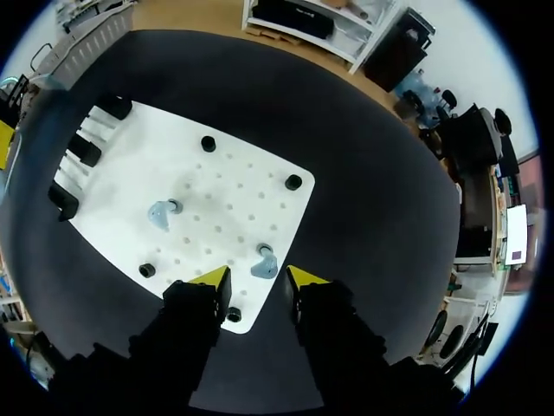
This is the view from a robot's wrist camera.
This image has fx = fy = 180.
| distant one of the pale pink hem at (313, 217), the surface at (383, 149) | Pale pink hem not visible |
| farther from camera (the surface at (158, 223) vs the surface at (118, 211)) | The surface at (118, 211) |
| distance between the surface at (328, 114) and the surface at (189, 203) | 7 inches |
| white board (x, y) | (235, 165) |
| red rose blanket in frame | No |
